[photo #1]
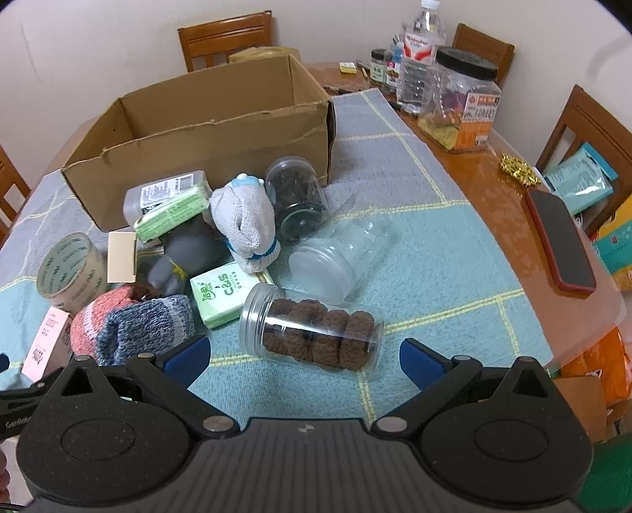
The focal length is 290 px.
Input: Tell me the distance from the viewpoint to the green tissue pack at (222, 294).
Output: 22.4 centimetres
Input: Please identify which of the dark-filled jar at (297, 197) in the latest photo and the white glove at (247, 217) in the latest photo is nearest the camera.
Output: The white glove
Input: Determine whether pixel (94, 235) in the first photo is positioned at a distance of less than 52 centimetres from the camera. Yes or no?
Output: Yes
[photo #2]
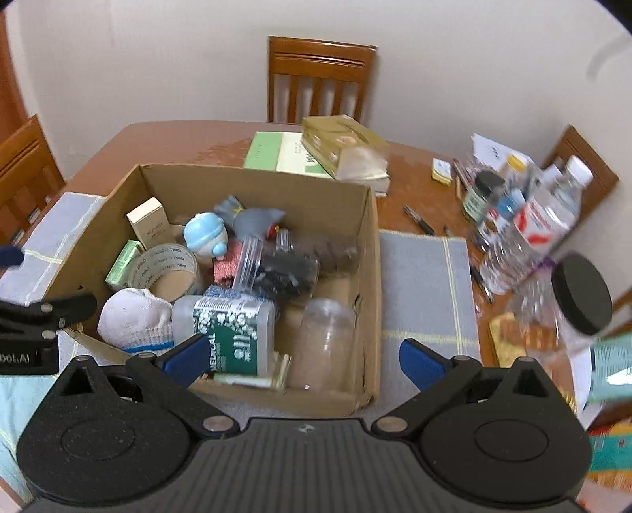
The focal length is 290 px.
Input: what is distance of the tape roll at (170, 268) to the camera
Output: 33.2 centimetres
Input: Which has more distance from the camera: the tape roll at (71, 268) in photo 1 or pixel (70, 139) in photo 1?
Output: Pixel (70, 139) in photo 1
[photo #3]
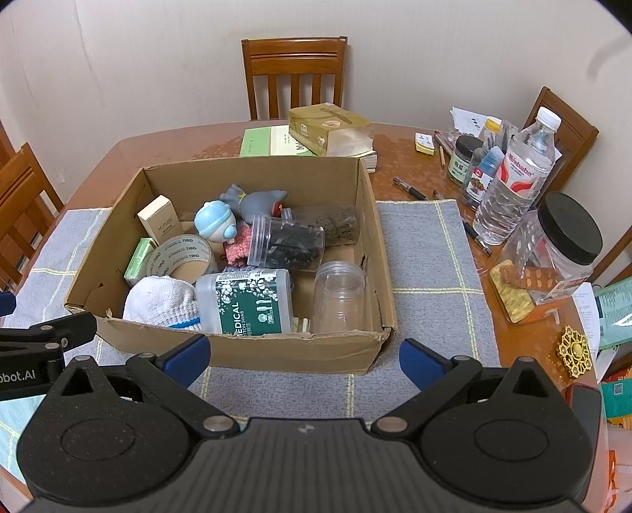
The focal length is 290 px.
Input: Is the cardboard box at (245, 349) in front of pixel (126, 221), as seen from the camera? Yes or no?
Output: Yes
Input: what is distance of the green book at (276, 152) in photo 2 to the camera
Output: 47.3 centimetres
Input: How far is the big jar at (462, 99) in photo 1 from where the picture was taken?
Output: 29.6 centimetres
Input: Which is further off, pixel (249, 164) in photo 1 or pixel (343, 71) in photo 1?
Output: Pixel (343, 71) in photo 1
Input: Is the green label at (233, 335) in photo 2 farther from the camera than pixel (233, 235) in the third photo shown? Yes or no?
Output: No
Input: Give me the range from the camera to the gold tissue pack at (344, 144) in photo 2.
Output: 39.0 centimetres
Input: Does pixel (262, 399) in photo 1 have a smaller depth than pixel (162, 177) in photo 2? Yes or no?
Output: Yes
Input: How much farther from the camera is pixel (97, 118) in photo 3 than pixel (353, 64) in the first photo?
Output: 43.6 centimetres
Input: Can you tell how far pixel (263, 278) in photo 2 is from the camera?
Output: 26.0 centimetres
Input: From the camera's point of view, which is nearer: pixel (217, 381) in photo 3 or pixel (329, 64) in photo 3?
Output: Pixel (217, 381) in photo 3
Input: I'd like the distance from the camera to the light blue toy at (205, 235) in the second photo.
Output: 28.2 centimetres
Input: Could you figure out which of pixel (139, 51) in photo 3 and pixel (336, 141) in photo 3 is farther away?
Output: Pixel (139, 51) in photo 3
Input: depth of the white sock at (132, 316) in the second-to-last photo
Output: 21.2 centimetres
